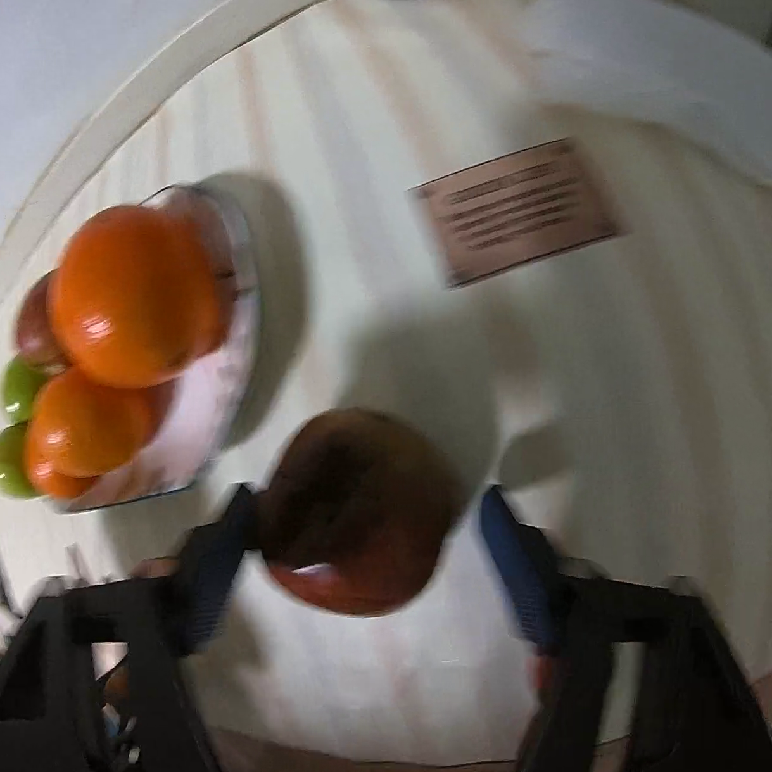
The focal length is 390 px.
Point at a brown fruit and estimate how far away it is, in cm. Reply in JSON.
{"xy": [361, 502], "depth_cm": 9.2}
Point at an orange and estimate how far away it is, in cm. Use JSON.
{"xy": [135, 308], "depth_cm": 11.6}
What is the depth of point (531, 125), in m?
0.129
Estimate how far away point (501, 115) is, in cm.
13.4
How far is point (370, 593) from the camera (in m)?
0.092
